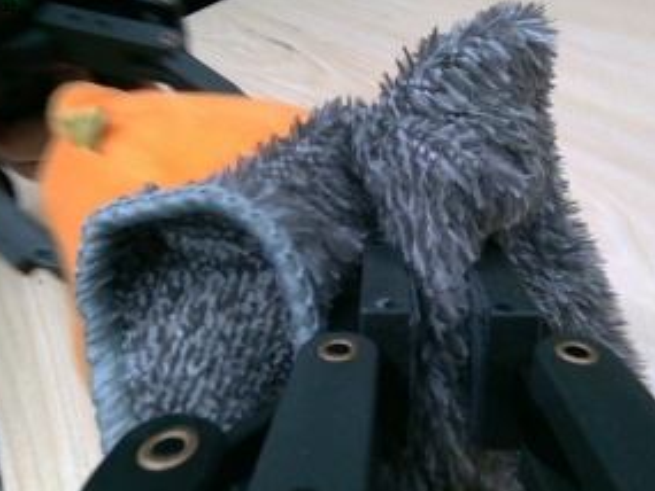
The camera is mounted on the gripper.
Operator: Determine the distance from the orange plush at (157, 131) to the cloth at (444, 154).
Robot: 76 millimeters
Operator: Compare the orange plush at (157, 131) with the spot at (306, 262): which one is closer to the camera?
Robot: the spot at (306, 262)
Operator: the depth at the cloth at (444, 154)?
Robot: 85 millimeters
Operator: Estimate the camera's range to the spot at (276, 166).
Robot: 98 millimeters
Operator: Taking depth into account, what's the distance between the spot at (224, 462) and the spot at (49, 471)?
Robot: 173 millimeters
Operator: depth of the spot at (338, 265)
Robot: 91 millimeters
